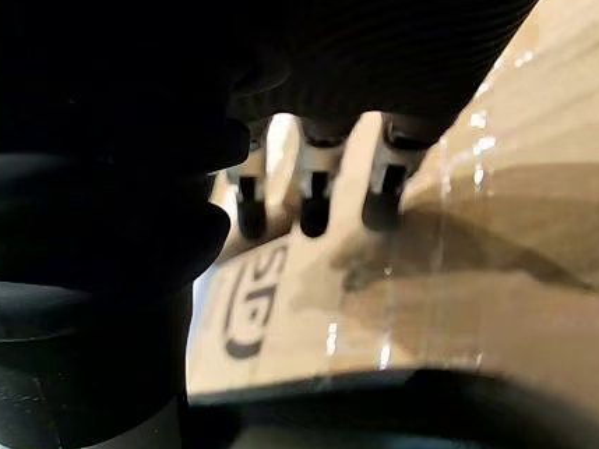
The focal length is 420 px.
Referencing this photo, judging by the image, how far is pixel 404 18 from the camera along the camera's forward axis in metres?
0.069

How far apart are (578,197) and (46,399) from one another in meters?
0.143

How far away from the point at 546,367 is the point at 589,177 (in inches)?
2.25

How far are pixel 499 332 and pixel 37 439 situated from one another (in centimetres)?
12.0

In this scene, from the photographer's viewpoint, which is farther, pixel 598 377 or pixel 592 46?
pixel 592 46

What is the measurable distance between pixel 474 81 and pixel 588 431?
80mm

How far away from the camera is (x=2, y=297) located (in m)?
0.050

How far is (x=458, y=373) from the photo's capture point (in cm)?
12.5

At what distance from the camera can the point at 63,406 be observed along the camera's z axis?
0.203 feet

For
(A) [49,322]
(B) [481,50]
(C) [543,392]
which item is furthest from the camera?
(C) [543,392]

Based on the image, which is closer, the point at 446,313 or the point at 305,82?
the point at 305,82

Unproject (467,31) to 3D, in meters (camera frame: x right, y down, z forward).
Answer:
(0.025, -0.029, 0.072)

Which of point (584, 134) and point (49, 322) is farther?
point (584, 134)

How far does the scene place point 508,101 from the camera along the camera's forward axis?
0.162 meters

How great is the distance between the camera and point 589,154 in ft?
0.438

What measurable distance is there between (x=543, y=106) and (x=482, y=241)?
0.157ft

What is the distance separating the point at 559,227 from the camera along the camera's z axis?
131 millimetres

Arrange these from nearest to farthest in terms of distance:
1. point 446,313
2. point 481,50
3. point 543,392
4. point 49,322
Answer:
point 49,322 < point 481,50 < point 543,392 < point 446,313

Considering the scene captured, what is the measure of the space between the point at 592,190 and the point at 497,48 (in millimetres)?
73

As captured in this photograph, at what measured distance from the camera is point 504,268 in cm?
13.8

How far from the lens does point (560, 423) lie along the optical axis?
0.100 meters

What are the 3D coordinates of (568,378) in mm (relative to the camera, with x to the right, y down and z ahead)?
(65, 38, 105)

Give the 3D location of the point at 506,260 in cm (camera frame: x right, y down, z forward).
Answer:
(6.5, 1.2, 13.9)
